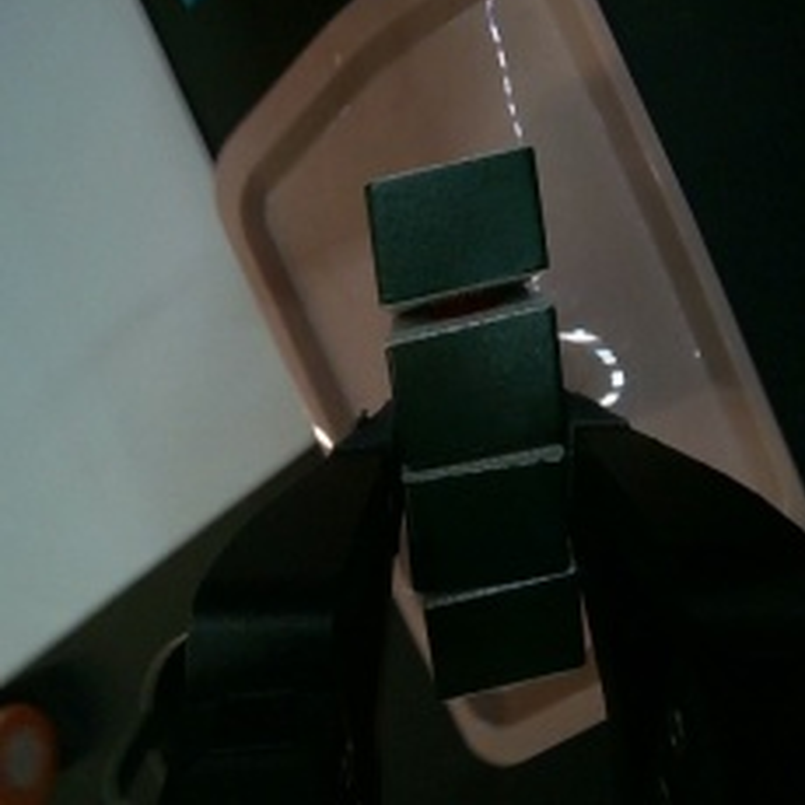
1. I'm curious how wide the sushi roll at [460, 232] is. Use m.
0.031 m
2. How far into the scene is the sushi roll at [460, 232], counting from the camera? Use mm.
104 mm
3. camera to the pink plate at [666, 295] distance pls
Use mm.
225 mm
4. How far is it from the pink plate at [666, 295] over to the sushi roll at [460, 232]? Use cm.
14.9 cm
